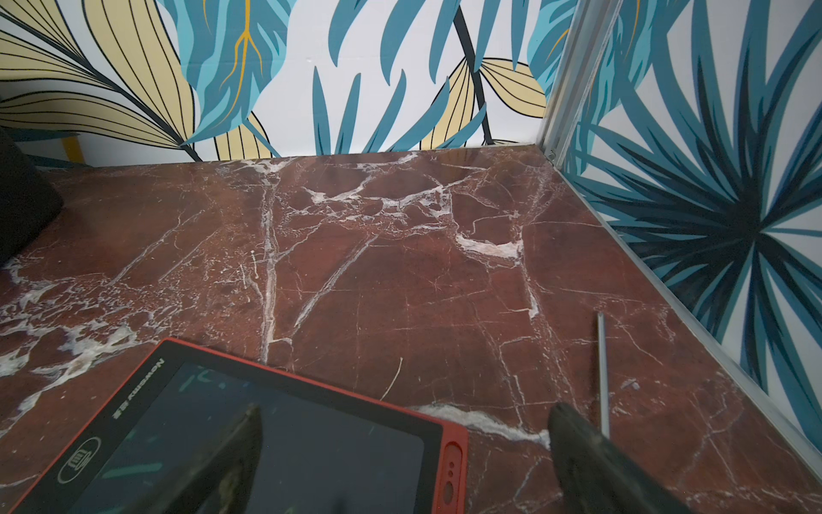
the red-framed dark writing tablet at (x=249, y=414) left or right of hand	Left.
